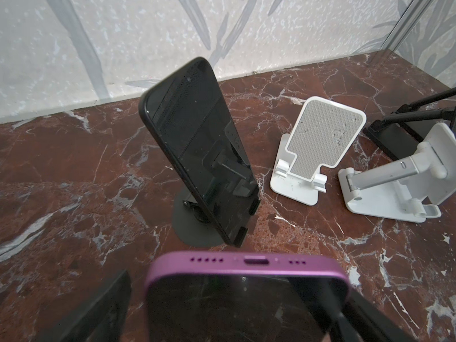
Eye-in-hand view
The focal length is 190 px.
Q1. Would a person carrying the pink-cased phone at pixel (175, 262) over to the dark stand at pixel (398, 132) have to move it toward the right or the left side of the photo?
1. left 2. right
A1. 2.

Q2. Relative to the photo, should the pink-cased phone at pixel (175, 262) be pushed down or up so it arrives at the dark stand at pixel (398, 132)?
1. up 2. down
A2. 1.

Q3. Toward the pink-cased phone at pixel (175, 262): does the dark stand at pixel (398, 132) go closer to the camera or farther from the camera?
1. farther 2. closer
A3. 2.

